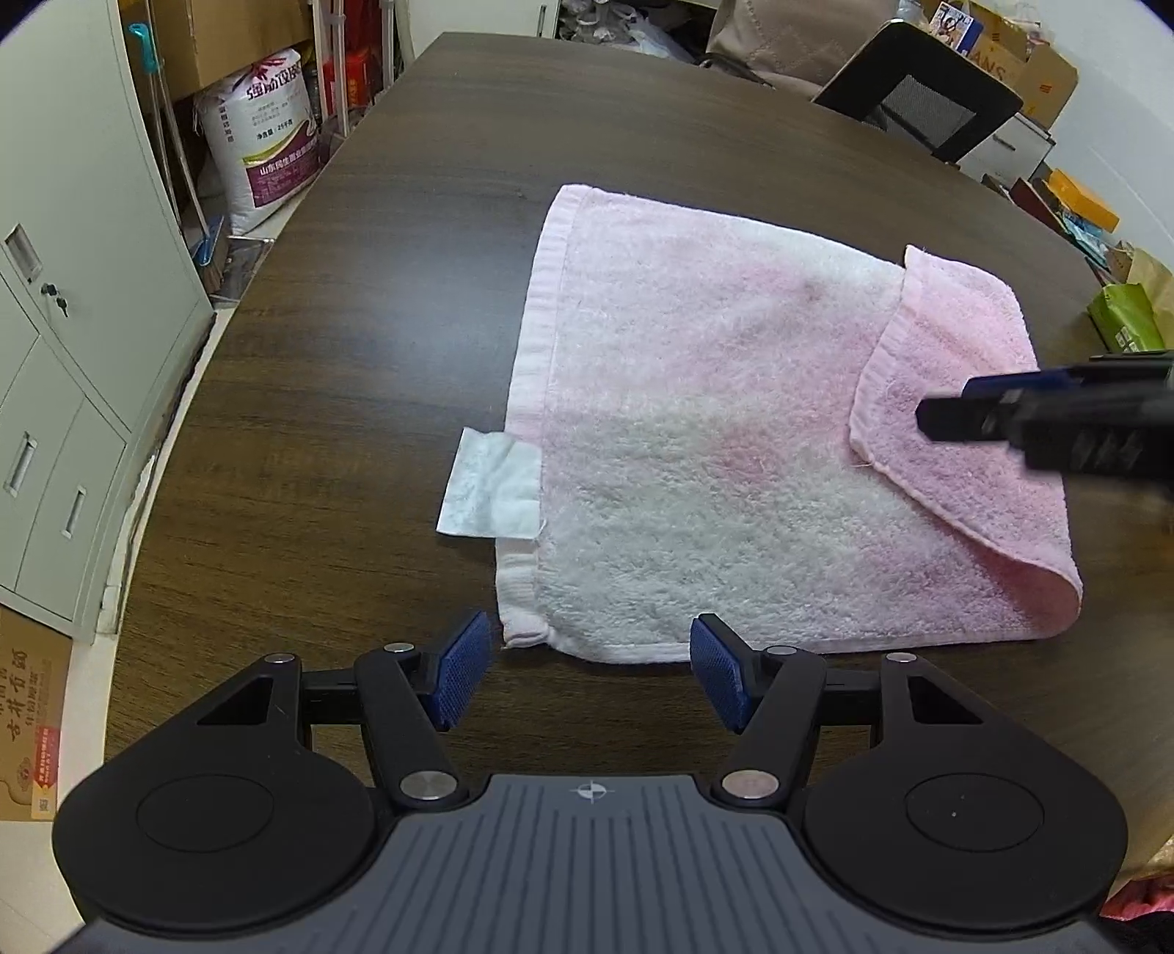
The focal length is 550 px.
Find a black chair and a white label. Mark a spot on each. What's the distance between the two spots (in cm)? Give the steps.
Black chair: pixel (925, 96), depth ~ 65.7 cm
White label: pixel (492, 489), depth ~ 18.4 cm
Gap across the image ~ 98.6 cm
Depth gap = 65.7 - 18.4 = 47.3 cm
Straight-line distance = sqrt(gap across the image**2 + depth gap**2) = sqrt(98.6**2 + 47.3**2) = 109.4 cm
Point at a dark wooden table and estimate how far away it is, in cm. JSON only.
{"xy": [412, 294], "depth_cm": 22.6}
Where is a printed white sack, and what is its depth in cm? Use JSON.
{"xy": [264, 140], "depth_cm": 99.6}
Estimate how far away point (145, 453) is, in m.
0.86
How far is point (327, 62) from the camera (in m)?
1.01
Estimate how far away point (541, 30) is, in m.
1.03
